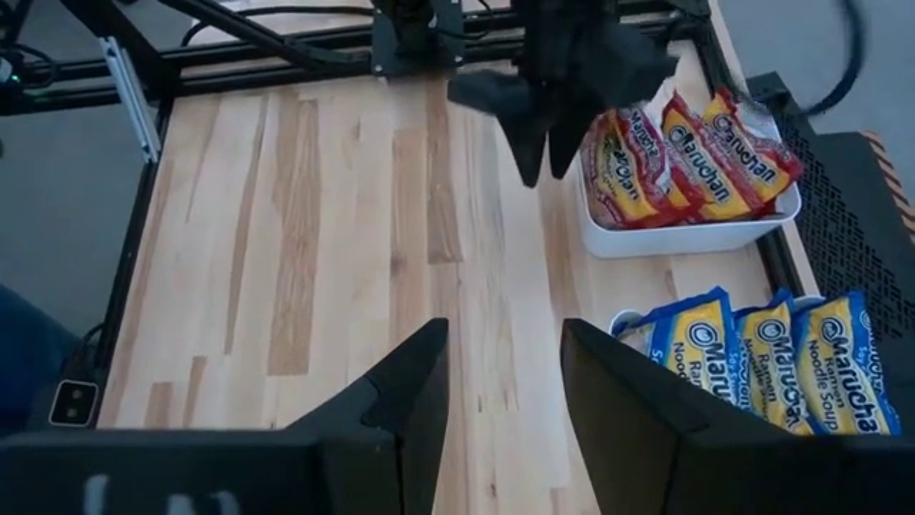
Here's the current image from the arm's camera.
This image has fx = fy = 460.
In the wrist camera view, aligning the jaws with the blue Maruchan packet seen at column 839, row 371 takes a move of 0.280 meters to the right and 0.149 meters down.
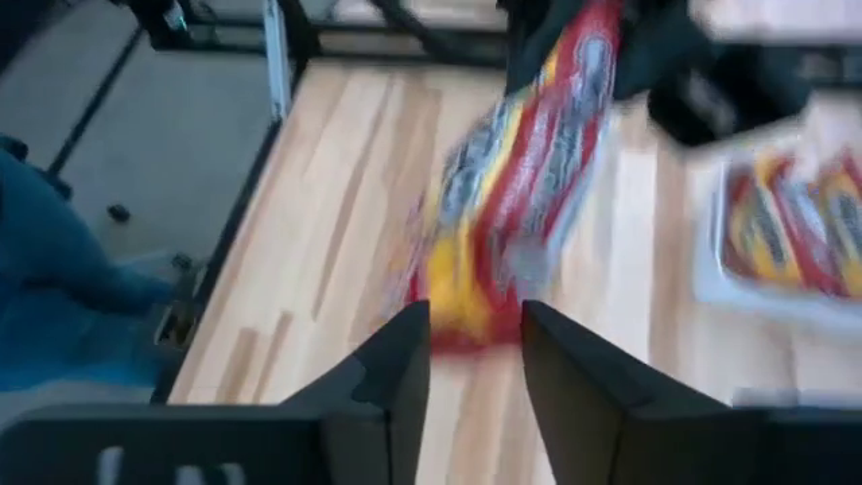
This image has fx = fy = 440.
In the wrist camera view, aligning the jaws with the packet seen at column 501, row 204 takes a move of 0.009 meters to the right and 0.022 meters up.
